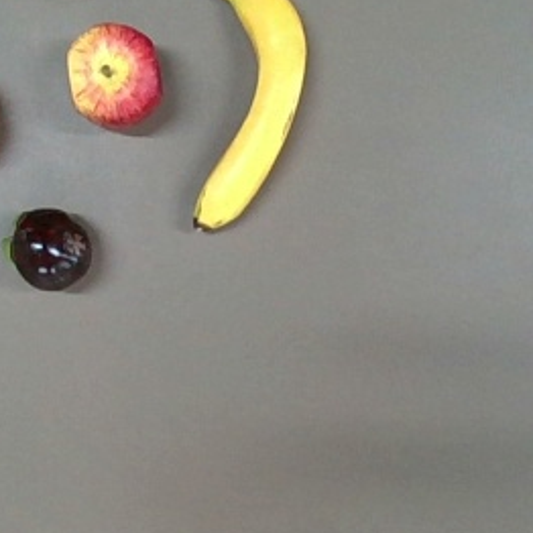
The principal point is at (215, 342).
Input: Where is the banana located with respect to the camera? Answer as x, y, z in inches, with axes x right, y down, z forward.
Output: (1.6, -9.0, 22.0)
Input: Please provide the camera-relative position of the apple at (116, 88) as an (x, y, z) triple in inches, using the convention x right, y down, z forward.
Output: (-2.7, -6.9, 21.3)
